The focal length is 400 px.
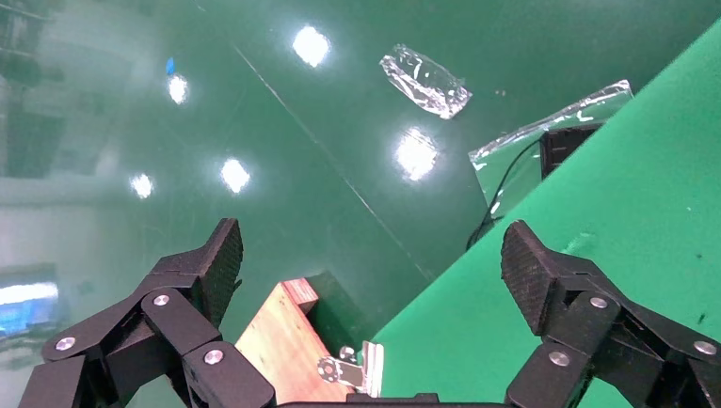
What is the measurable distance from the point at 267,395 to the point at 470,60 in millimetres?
312

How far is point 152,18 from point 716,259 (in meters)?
0.693

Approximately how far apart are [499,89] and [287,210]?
236mm

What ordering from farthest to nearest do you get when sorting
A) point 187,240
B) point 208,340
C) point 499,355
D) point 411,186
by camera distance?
point 187,240 → point 411,186 → point 499,355 → point 208,340

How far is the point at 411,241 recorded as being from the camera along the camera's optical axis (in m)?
0.347

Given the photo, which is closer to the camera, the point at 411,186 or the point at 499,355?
the point at 499,355

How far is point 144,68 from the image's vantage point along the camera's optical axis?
1.987 ft

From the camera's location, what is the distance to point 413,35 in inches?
14.06

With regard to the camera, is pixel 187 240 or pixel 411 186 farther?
pixel 187 240

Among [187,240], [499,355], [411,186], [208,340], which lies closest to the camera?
[208,340]

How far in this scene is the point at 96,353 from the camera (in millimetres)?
89

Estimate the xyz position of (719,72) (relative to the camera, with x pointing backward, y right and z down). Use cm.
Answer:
(-20.4, 16.6, -6.1)

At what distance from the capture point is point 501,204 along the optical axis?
12.10 inches

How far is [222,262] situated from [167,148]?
0.494 m

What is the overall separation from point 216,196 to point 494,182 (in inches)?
13.23

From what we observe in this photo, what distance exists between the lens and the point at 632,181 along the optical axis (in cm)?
22.1

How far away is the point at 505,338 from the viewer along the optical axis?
25.2 cm

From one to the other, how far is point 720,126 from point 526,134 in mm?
110

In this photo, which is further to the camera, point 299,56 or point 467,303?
point 299,56

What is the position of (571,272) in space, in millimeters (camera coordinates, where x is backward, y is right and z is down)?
(-123, 62, 20)

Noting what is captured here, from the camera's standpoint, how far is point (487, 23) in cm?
32.2

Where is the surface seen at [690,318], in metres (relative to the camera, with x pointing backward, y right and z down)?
(-0.203, 0.154, 0.054)

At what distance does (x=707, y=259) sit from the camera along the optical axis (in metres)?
0.202
